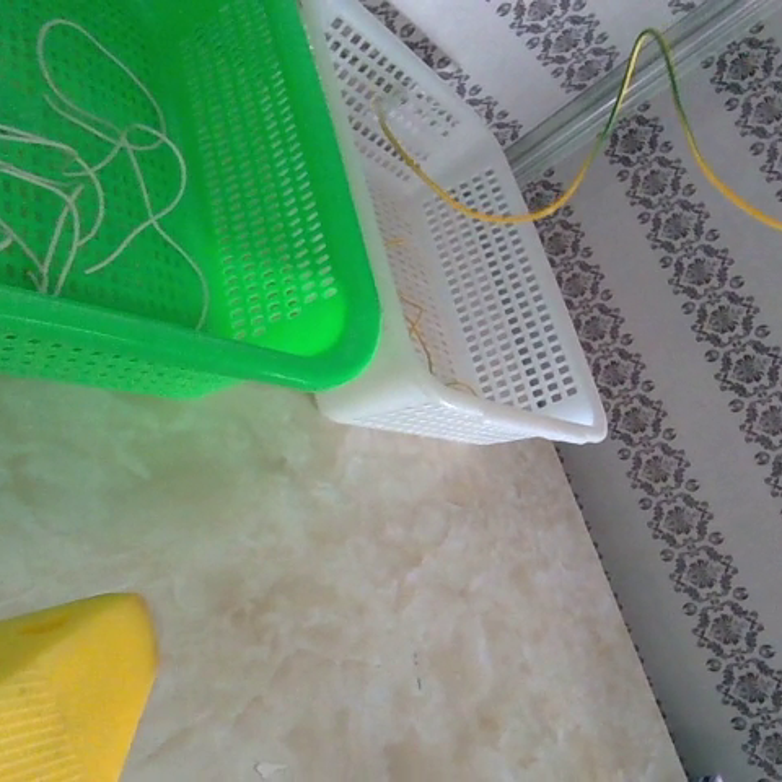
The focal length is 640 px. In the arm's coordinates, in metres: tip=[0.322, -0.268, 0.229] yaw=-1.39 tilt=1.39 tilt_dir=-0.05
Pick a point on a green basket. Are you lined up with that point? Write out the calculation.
Green basket: at (155, 351)
Going straight down, the gripper lands: left of the image
Error right in the image ≈ -0.029 m, after correcting for the viewing angle (in raw pixels, the point is right of the landing spot)
Error up in the image ≈ 0.122 m
Image right, in the arm's axes = (cos(yaw), sin(yaw)) = (cos(-1.39), sin(-1.39)) = (0.180, -0.984)
Image up, in the arm's axes = (-sin(yaw), cos(yaw)) = (0.984, 0.180)
Move = error right · image right + error up · image up = -0.029 · (0.180, -0.984) + 0.122 · (0.984, 0.180) = (0.115, 0.050) m
Target = tip + move = (0.322, -0.268) + (0.115, 0.050) = (0.437, -0.218) m
Distance to move = √(0.115² + 0.050²) = 0.125 m
Lined up (within 0.02 m)? 0.125 ≥ 0.02, so no
